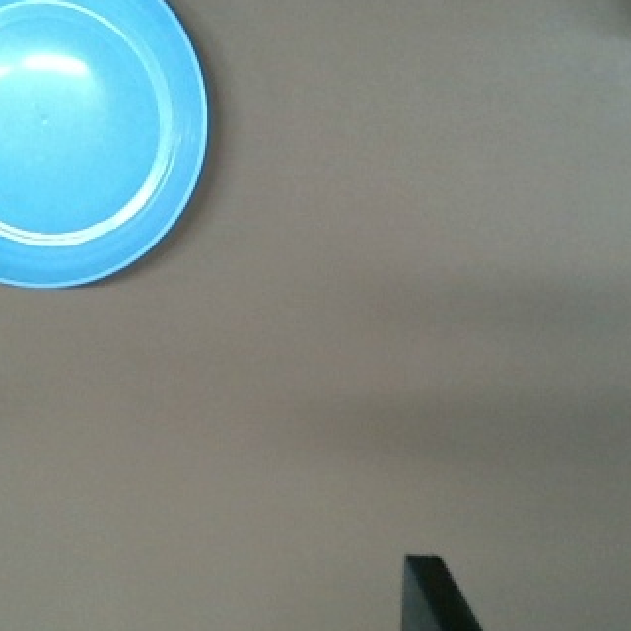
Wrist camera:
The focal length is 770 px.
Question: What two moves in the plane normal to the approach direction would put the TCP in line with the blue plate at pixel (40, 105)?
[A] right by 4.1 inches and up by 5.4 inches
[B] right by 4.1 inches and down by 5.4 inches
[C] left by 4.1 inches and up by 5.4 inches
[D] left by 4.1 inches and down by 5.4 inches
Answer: C

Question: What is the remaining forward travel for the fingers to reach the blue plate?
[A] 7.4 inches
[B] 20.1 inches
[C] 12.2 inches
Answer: C

